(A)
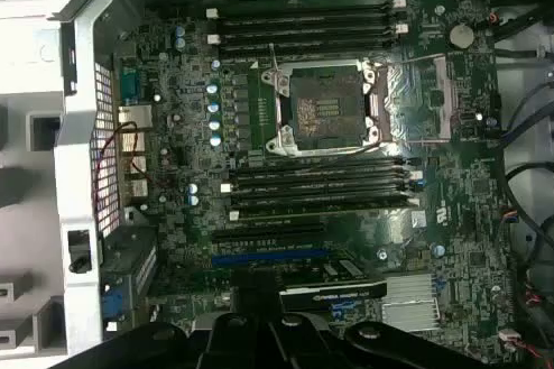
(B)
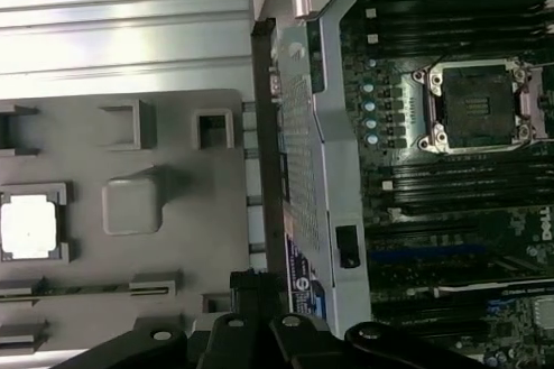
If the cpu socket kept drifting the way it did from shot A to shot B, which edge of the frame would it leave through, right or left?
Right.
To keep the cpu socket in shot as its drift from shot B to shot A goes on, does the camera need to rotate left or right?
Left.
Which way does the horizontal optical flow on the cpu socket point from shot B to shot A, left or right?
Left.
